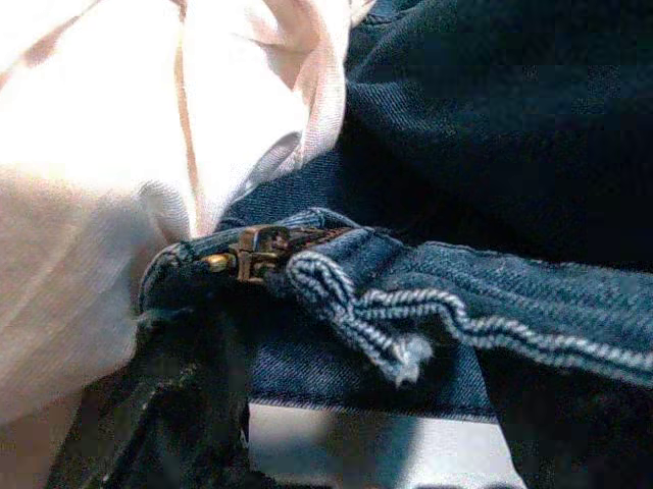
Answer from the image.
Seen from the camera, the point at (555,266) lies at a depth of 6.5 centimeters.
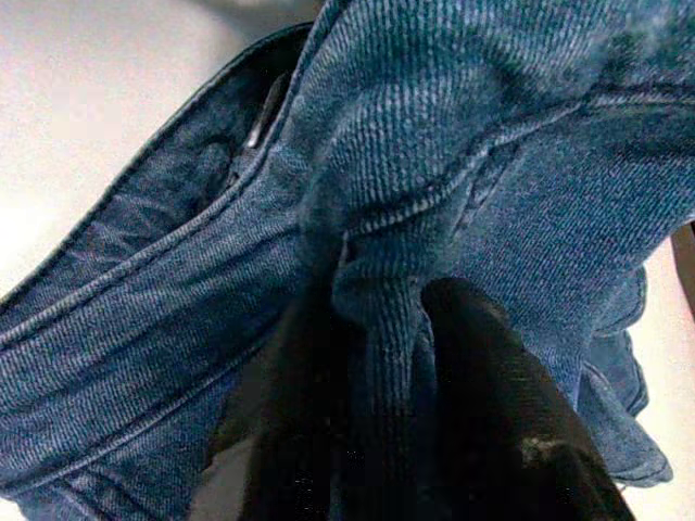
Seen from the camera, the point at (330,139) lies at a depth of 7.0 centimeters.
